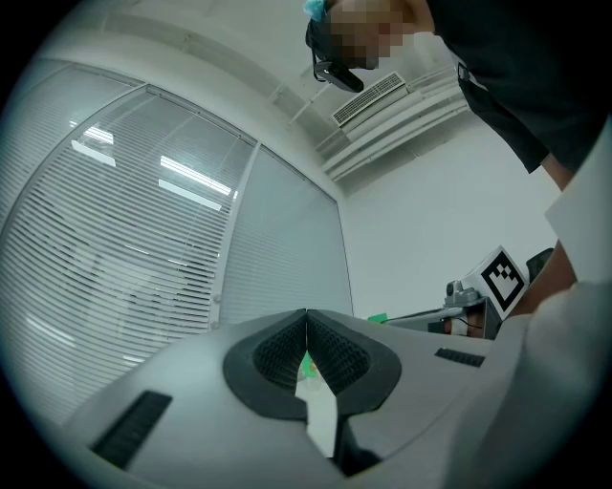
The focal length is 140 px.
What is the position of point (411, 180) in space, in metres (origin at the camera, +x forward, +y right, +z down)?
(1.374, 1.203, -0.730)

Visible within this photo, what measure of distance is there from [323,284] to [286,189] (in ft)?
2.680

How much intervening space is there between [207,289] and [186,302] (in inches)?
3.76

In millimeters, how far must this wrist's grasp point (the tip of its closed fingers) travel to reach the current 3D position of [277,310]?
691

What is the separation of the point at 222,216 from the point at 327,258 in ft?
2.811

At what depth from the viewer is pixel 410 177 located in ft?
4.589

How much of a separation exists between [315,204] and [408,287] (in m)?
1.143

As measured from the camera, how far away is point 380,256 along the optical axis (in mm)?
1336

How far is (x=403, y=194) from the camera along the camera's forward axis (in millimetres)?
1396

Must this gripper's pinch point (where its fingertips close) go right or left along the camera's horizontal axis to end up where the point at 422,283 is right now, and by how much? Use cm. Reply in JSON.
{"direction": "right", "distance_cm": 94.1}

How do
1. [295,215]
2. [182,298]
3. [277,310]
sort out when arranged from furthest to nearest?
[295,215], [277,310], [182,298]

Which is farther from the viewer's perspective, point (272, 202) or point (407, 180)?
point (407, 180)

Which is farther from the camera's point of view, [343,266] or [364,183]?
[364,183]

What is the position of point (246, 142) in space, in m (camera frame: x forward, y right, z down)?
(0.999, -0.508, -0.843)

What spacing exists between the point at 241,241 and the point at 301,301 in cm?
50.0

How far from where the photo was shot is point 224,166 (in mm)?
777

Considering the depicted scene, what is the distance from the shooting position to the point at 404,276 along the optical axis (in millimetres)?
1110

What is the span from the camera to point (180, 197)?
535 millimetres

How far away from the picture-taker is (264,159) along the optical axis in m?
1.075

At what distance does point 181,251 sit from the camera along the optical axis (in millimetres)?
484

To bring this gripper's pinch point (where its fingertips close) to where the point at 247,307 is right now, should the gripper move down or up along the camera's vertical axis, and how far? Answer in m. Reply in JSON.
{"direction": "down", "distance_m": 0.241}

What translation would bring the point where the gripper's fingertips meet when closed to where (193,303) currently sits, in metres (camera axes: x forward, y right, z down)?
(0.345, -0.454, 0.180)

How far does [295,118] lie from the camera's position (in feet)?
4.900

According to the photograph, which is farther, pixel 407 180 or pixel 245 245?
pixel 407 180

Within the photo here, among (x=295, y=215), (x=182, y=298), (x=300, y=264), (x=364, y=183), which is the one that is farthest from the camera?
(x=364, y=183)

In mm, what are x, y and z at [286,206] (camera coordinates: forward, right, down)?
(1064, -159, -283)

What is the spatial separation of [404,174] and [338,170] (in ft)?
2.839
